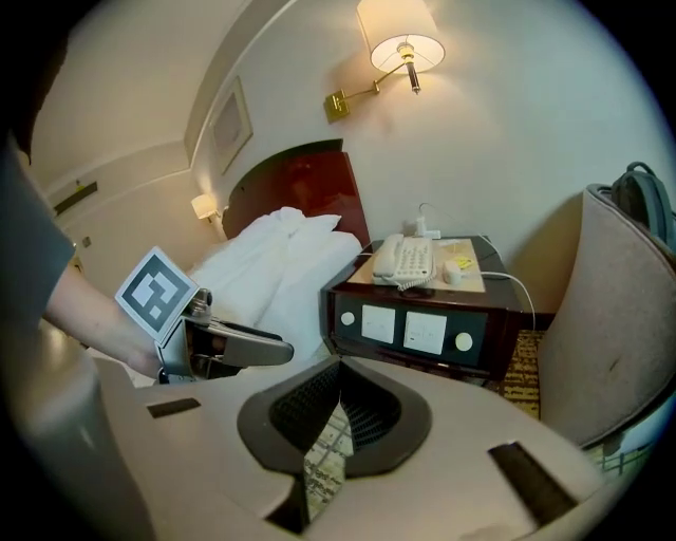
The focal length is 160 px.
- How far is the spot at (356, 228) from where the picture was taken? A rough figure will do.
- 0.81 m
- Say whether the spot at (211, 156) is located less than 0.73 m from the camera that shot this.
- nope
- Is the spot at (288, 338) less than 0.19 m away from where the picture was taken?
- nope
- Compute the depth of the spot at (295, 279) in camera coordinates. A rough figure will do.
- 0.48 m
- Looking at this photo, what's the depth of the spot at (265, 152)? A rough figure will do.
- 0.88 m
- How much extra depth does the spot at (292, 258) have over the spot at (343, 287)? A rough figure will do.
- 0.07 m
